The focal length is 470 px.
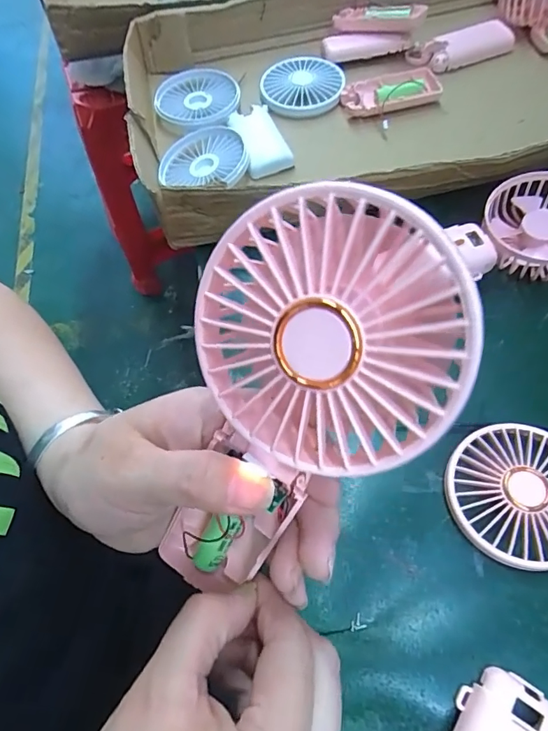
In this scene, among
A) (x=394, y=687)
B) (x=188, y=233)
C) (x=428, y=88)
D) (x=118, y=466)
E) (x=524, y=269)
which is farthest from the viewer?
(x=428, y=88)

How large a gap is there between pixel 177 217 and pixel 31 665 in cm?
31.9

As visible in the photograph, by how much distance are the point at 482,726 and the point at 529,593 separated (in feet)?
0.246

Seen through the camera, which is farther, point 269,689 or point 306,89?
point 306,89

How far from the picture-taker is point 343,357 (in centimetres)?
13.8

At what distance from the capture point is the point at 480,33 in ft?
1.689

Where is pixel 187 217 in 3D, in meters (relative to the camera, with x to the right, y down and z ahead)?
(-0.071, -0.120, 0.390)

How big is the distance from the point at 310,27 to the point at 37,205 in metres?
1.233

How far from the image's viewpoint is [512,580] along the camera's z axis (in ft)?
0.865

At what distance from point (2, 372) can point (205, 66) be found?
1.377 feet

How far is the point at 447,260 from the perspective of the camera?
124 mm

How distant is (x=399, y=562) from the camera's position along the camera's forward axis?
0.275m

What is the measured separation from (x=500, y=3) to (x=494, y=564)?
563 mm

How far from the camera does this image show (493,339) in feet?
1.163

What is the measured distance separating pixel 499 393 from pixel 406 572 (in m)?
0.143

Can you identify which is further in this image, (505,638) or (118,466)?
(505,638)

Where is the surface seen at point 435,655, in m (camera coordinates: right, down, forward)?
(0.088, 0.159, 0.245)

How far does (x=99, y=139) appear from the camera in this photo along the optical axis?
1097mm

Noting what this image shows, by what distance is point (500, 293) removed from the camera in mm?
369

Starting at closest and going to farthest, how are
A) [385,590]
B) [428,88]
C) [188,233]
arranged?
1. [385,590]
2. [188,233]
3. [428,88]

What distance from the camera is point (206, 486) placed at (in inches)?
6.54

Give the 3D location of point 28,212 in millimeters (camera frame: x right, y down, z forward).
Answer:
(-783, -483, 1517)

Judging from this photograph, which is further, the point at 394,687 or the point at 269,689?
the point at 394,687
